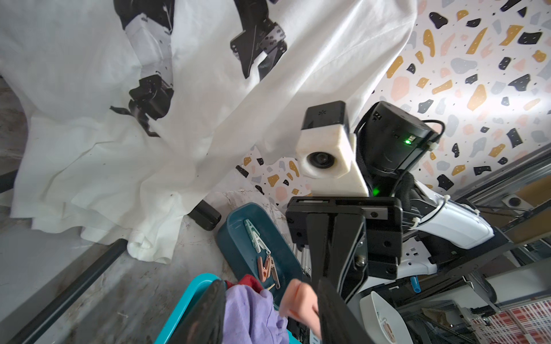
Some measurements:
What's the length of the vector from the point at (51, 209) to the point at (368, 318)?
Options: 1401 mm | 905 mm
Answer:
905 mm
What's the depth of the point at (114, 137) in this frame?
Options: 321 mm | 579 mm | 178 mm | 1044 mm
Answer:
321 mm
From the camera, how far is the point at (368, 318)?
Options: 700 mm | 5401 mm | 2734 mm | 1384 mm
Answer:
700 mm
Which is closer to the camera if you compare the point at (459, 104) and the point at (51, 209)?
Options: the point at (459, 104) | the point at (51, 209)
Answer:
the point at (51, 209)
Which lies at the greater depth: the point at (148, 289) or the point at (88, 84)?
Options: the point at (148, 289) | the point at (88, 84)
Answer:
the point at (148, 289)
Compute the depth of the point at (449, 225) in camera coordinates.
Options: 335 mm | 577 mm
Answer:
335 mm
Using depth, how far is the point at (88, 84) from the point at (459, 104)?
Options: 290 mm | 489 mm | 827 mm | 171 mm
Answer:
827 mm
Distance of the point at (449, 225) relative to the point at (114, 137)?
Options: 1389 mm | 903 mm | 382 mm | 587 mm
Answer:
587 mm
